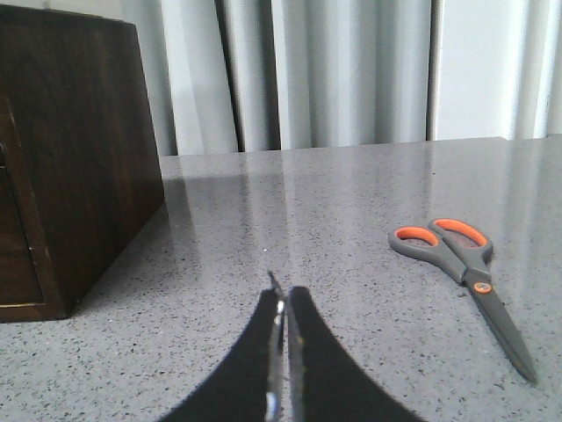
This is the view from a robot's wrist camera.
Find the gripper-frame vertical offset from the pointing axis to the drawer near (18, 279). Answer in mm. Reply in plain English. For the arm to point straight at the drawer near (18, 279), its up/down shift in the gripper frame is 82 millimetres down.
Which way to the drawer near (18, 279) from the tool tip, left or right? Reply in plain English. To grasp the drawer near (18, 279), the jaws have to slide left.
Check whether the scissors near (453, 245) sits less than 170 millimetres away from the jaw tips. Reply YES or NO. NO.
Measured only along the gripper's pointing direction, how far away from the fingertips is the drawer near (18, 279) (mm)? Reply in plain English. In the gripper's forward direction, the gap from the tips to the drawer near (18, 279) measures 162 millimetres.
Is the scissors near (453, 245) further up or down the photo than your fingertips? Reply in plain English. In the photo, the scissors near (453, 245) appears further up.
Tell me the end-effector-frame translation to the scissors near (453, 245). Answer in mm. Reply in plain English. Using the gripper's own axes, the move from the fingertips to the scissors near (453, 245) is 140 millimetres right, 86 millimetres down and 216 millimetres forward.
